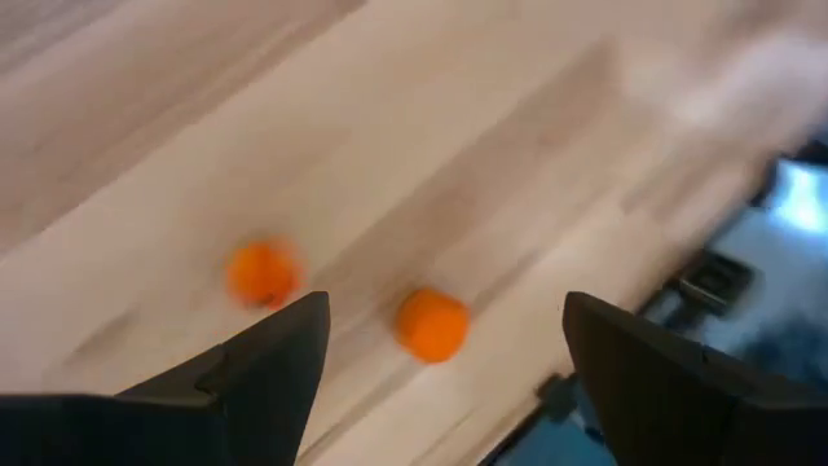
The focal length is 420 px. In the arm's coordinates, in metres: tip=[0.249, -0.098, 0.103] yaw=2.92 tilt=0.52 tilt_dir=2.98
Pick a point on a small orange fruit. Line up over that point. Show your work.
Small orange fruit: at (432, 317)
Going straight down, the gripper lands at: (321, 212)
Gap right in the image ≈ 0.049 m
Gap up in the image ≈ -0.060 m
Image right, in the arm's axes = (cos(yaw), sin(yaw)) = (cos(2.92), sin(2.92)) = (-0.976, 0.220)
Image up, in the arm's axes = (-sin(yaw), cos(yaw)) = (-0.220, -0.976)
Move = gap right × image right + gap up × image up = 0.049 × (-0.976, 0.220) + (-0.060) × (-0.220, -0.976) = (-0.035, 0.069) m
New position = tip + move = (0.249, -0.098) + (-0.035, 0.069) = (0.214, -0.029) m
Distance to move = √((-0.035)² + 0.069²) = 0.077 m
Lined up before moving (within 0.02 m)? 0.077 ≥ 0.02, so no
